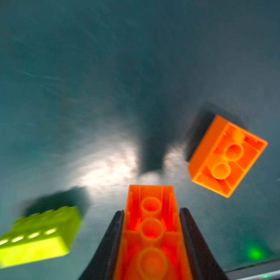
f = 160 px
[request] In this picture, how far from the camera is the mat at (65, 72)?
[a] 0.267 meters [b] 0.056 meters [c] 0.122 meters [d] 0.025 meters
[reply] [c]
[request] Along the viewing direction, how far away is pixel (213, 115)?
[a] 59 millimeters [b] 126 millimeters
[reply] [b]
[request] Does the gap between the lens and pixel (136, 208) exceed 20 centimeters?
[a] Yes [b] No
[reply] [b]
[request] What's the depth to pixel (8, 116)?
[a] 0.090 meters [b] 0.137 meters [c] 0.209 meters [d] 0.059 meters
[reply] [b]
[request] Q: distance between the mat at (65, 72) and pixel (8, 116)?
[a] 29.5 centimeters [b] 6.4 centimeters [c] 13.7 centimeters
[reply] [b]
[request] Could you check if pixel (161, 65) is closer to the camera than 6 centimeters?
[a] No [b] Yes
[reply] [a]
